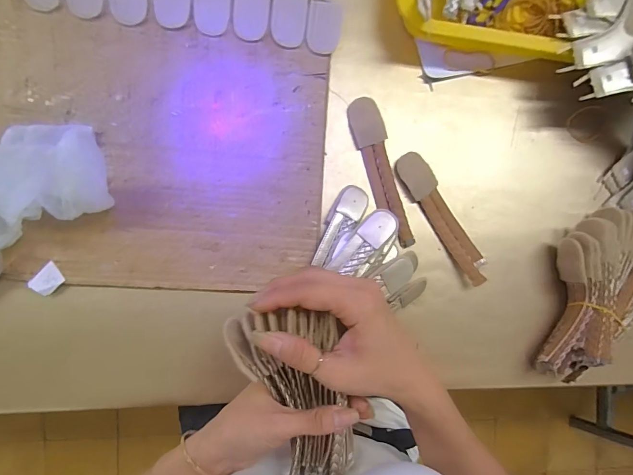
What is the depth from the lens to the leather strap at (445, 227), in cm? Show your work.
Edges: (402, 155), (484, 283)
Real span parallel to the image plane ≈ 16.0 cm
Apparent span = √((484 - 402)² + (283 - 155)²) = 152 px
Focal length ≈ 370 px
Distance = focal length · real span / apparent span = 370 · 16.0 / 152 = 38.9 cm
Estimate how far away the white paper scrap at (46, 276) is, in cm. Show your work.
Edges: (33, 291), (58, 267)
Real span parallel to the image plane ≈ 3.2 cm
Apparent span = √((58 - 33)² + (291 - 267)²) = 35 px
Distance = focal length · real span / apparent span = 370 · 3.2 / 35 = 33.8 cm
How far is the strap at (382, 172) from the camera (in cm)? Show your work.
Edges: (357, 98), (407, 247)
Real span parallel to the image plane ≈ 16.2 cm
Apparent span = √((407 - 357)² + (247 - 98)²) = 157 px
Distance = focal length · real span / apparent span = 370 · 16.2 / 157 = 38.2 cm
